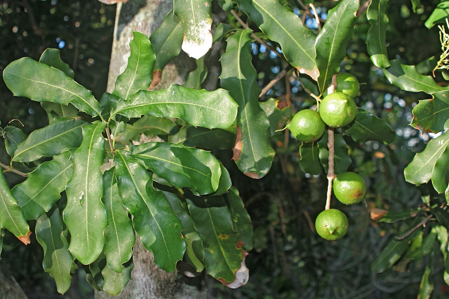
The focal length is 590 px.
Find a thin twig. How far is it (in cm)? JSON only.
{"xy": [330, 167], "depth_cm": 54.2}
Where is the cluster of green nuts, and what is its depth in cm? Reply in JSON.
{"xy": [313, 130], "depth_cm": 53.1}
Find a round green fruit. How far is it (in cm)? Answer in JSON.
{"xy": [306, 126], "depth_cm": 53.0}
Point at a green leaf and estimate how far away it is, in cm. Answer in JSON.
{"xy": [248, 110], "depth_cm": 54.4}
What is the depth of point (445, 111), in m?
0.512
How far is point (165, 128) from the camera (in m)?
0.580
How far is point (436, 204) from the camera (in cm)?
65.8
